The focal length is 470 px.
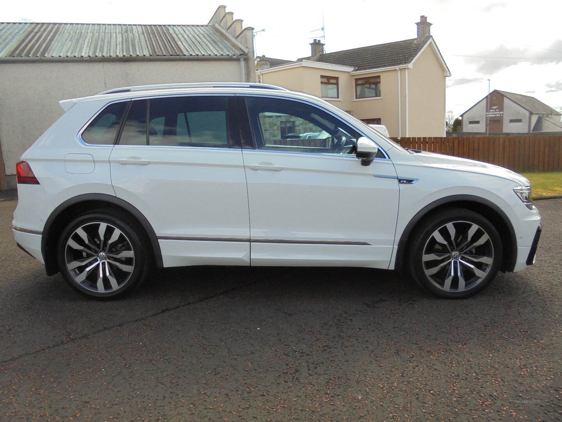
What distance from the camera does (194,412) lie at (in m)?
2.50

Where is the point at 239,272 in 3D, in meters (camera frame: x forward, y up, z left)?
(4.98, -0.65, 0.44)

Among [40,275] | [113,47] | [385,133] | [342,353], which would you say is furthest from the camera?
[113,47]

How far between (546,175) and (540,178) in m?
1.65

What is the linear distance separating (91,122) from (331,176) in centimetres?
217

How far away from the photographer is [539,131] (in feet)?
223

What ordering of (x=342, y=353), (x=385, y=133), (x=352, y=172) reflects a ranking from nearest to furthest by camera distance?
(x=342, y=353) < (x=352, y=172) < (x=385, y=133)

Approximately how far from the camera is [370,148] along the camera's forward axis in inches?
147

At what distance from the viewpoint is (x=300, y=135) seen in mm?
4027

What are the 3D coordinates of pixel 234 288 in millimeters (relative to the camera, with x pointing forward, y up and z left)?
(4461, -740, 440)

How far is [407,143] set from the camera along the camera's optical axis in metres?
17.8

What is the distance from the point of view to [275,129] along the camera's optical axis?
4.04 metres

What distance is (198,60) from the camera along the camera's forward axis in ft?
50.4

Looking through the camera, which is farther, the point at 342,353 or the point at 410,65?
the point at 410,65

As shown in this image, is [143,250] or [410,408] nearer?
[410,408]

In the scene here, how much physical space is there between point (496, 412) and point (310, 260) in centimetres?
185

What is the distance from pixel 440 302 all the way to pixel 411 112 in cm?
2993

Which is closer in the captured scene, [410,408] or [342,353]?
[410,408]

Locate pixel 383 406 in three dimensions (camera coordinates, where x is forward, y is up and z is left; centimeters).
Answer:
(253, -106, -56)

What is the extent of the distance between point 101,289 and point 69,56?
12520mm

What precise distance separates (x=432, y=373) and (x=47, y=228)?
130 inches

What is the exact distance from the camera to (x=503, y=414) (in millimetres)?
2443

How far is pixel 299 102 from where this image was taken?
408 centimetres
